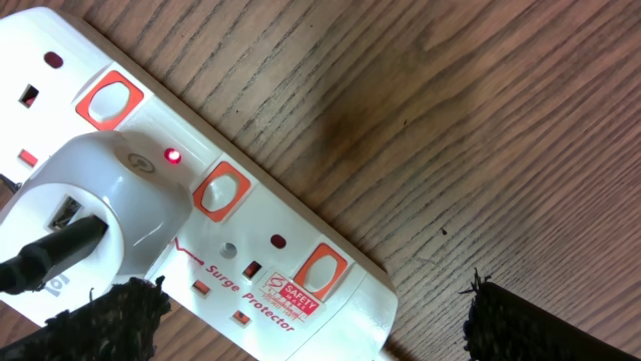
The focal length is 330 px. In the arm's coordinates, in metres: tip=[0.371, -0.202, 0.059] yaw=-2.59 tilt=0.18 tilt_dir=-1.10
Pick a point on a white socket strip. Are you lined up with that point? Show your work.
White socket strip: pixel (263, 271)
Spot straight below the gripper: (316, 232)
Error right in the image ≈ -0.022 m
Error up in the image ≈ -0.016 m
Image right, in the arm's axes = (cos(yaw), sin(yaw)) = (cos(-2.59), sin(-2.59)) = (-0.852, -0.524)
Image up, in the arm's axes = (-sin(yaw), cos(yaw)) = (0.524, -0.852)
Move = error right · image right + error up · image up = -0.022 · (-0.852, -0.524) + (-0.016) · (0.524, -0.852) = (0.010, 0.025) m
New position = tip + move = (0.371, -0.202) + (0.010, 0.025) = (0.381, -0.177) m
Distance to move = √(0.010² + 0.025²) = 0.027 m
Lined up (within 0.02 m)? 0.027 ≥ 0.02, so no
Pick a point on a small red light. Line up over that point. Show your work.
Small red light: pixel (172, 154)
Spot straight below the gripper: (316, 232)
Error right in the image ≈ -0.058 m
Error up in the image ≈ 0.034 m
Image right, in the arm's axes = (cos(yaw), sin(yaw)) = (cos(-2.59), sin(-2.59)) = (-0.852, -0.524)
Image up, in the arm's axes = (-sin(yaw), cos(yaw)) = (0.524, -0.852)
Move = error right · image right + error up · image up = -0.058 · (-0.852, -0.524) + 0.034 · (0.524, -0.852) = (0.067, 0.001) m
New position = tip + move = (0.371, -0.202) + (0.067, 0.001) = (0.438, -0.201) m
Distance to move = √(0.067² + 0.001²) = 0.067 m
Lined up already (within 0.02 m)? 0.067 ≥ 0.02, so no
